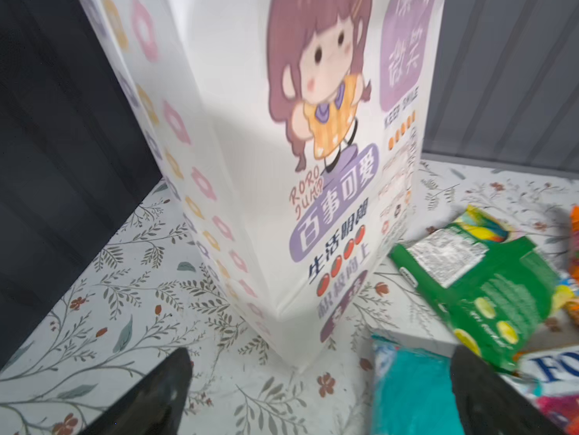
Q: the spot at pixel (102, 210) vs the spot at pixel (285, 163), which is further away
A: the spot at pixel (102, 210)
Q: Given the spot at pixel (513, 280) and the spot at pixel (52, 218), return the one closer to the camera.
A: the spot at pixel (513, 280)
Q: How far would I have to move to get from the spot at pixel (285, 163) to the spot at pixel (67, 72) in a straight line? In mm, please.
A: 338 millimeters
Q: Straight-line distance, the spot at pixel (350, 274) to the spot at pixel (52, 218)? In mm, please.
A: 333 millimeters
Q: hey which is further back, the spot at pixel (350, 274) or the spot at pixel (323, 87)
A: the spot at pixel (350, 274)
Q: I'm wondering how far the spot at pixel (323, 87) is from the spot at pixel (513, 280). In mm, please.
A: 262 millimeters
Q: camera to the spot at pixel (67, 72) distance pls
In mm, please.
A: 316 millimeters
